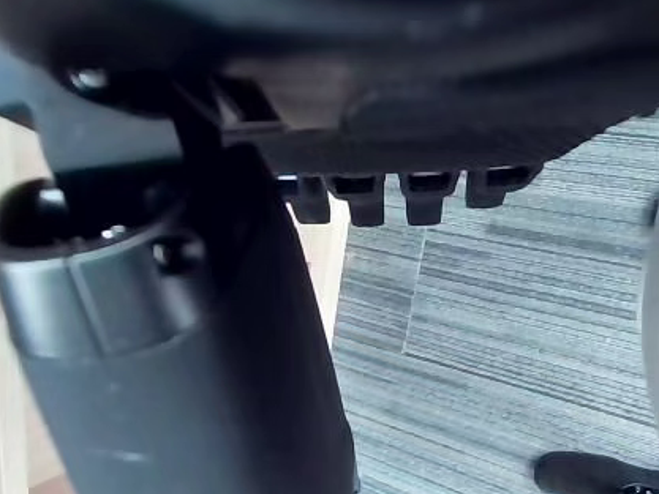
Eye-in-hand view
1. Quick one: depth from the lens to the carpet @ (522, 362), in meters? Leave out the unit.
0.57
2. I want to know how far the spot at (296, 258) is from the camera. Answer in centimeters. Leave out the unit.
7
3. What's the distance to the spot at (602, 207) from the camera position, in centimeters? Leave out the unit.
52
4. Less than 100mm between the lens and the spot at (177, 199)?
yes
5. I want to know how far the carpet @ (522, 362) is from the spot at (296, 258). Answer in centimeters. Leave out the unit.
58
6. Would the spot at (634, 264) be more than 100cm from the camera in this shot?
no
